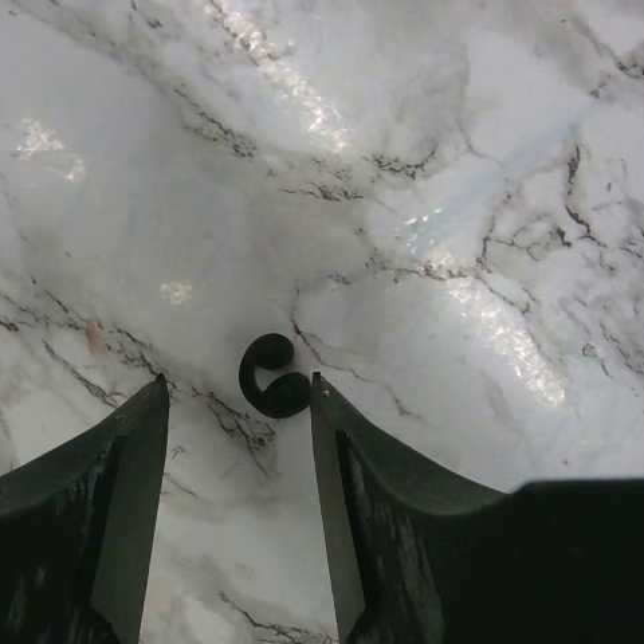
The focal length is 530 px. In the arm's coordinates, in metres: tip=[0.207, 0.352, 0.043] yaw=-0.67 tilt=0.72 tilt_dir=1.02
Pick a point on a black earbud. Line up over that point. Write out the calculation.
Black earbud: pixel (270, 352)
Going straight down, the gripper lands at: (250, 370)
Error right in the picture ≈ 0.008 m
Error up in the picture ≈ 0.006 m
Picture right, in the arm's axes = (cos(yaw), sin(yaw)) = (cos(-0.67), sin(-0.67)) = (0.784, -0.621)
Picture up, in the arm's axes = (-sin(yaw), cos(yaw)) = (0.621, 0.784)
Move = error right × picture right + error up × picture up = 0.008 × (0.784, -0.621) + 0.006 × (0.621, 0.784) = (0.010, 0.000) m
Goal = tip + move = (0.207, 0.352) + (0.010, 0.000) = (0.217, 0.352) m
Distance to move = √(0.010² + 0.000²) = 0.010 m
Already lined up (within 0.02 m)? 0.010 < 0.02, so yes
